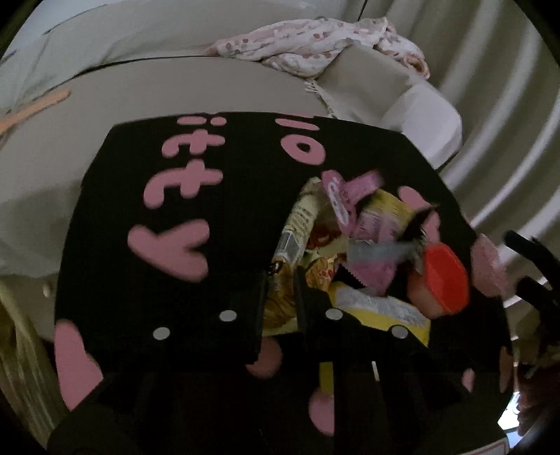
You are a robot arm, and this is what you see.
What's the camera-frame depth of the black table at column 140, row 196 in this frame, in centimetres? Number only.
16.6

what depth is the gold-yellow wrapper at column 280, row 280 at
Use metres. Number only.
0.124

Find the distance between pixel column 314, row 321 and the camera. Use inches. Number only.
3.0

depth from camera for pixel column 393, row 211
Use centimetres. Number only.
18.4

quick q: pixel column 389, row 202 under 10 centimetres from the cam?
no

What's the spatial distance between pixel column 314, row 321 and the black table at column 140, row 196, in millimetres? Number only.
177

